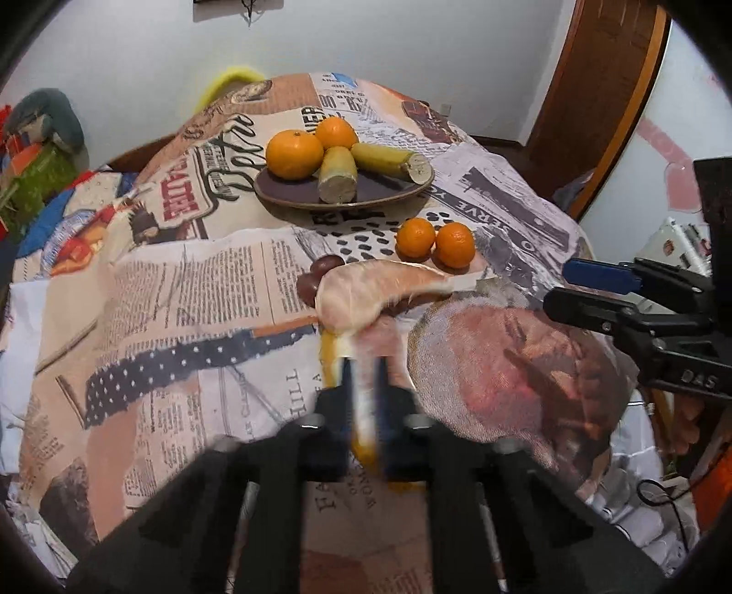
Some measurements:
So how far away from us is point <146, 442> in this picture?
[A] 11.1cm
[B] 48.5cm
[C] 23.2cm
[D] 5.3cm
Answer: [A]
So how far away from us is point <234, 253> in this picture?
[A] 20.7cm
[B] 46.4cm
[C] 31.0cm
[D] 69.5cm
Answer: [A]
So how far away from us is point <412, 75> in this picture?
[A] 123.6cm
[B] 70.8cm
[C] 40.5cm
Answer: [A]
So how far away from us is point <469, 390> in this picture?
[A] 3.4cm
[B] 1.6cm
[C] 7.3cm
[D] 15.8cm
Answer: [D]
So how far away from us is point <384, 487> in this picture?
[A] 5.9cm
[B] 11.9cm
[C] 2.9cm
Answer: [B]
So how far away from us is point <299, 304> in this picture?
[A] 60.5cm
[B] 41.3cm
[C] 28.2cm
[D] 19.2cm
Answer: [D]
